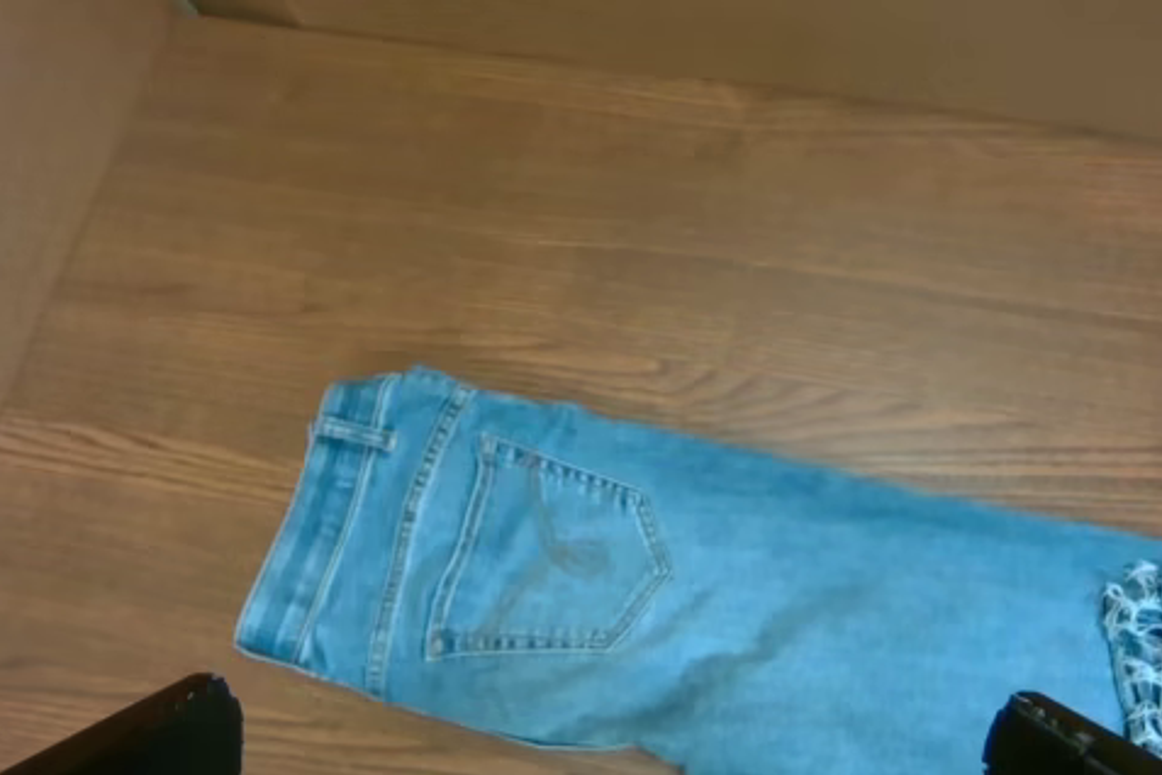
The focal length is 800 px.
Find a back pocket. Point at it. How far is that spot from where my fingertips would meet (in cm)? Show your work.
Where the fingertips would meet: at (612, 720), depth ≈ 9.5 cm
Back pocket: at (559, 569), depth ≈ 51.0 cm
Forward = object depth − fingertip depth = 51.0 − 9.5 = 41.5 cm
Right of the fingertips ≈ -3.8 cm
Down from the fingertips ≈ 4.9 cm
Straight-line distance = √(forward² + right² + down²) = √(41.5² + (-3.8)² + 4.9²) = 42.0 cm
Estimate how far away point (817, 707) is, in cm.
47.7
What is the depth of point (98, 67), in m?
0.61
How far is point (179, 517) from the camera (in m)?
0.55
